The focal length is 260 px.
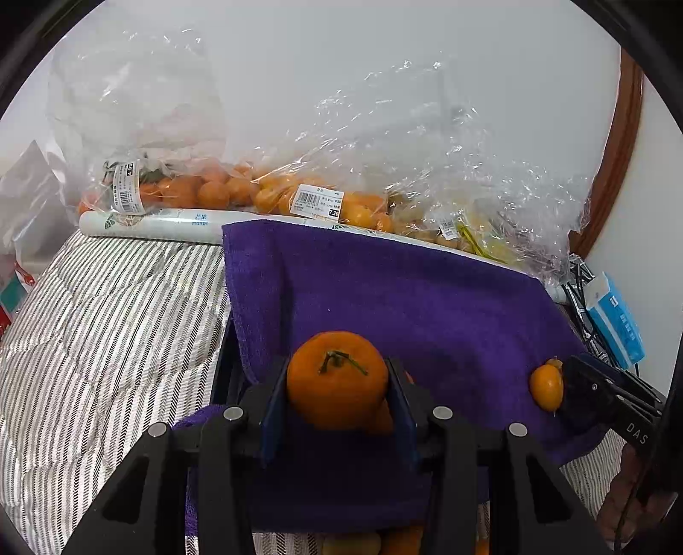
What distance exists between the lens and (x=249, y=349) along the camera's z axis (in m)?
0.13

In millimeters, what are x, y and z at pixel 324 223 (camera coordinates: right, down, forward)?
(-12, -67, 237)

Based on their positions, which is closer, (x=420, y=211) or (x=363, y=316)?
(x=363, y=316)

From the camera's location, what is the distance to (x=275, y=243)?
19.8 centimetres

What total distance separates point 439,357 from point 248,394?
0.481ft

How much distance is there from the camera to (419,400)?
0.08m

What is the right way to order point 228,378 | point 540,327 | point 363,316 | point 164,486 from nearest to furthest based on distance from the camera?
point 164,486, point 228,378, point 363,316, point 540,327

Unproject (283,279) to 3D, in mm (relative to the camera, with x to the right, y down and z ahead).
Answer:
(-39, -12, 190)

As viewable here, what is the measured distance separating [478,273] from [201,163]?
13.62 inches

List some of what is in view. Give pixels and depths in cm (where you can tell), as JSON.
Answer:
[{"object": "purple towel", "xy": [405, 299], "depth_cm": 22.2}, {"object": "stemmed tangerine", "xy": [337, 384], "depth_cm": 9.0}, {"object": "striped bedding", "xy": [106, 320]}]

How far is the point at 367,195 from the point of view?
0.29 m

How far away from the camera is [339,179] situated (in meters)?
0.28

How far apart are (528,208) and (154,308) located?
17.83 inches

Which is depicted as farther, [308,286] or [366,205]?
[366,205]

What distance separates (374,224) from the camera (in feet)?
0.91

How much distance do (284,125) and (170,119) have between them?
141mm

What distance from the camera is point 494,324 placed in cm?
22.8

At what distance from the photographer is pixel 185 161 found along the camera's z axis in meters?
0.24
